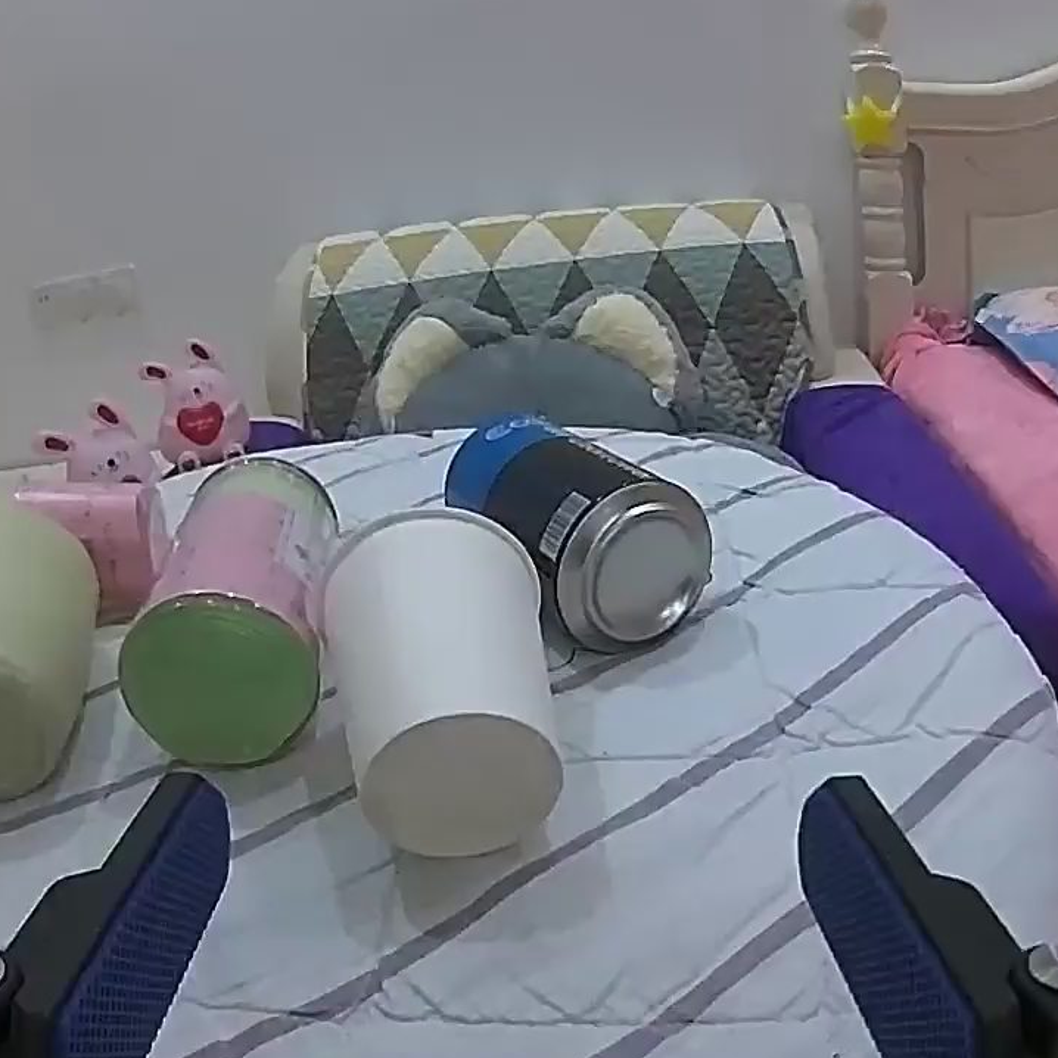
### What does the white paper cup measure across?
A. 36 mm
B. 25 mm
C. 54 mm
D. 79 mm
C. 54 mm

### Distance of the white paper cup from the lens?
A. 493 mm
B. 246 mm
B. 246 mm

